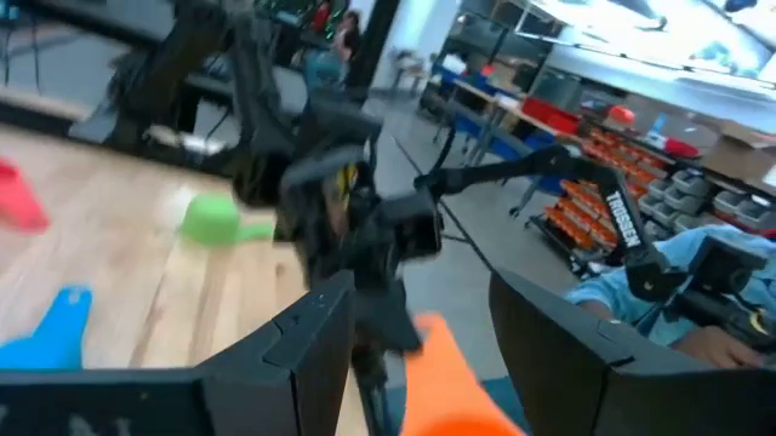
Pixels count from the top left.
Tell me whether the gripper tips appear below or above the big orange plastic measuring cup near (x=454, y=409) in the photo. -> above
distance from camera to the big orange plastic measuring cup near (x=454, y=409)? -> 19.2 centimeters
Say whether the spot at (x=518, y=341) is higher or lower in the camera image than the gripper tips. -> lower
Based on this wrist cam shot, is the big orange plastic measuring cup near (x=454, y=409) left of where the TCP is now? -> nope
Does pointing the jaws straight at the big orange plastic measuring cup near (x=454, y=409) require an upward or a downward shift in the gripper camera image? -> down
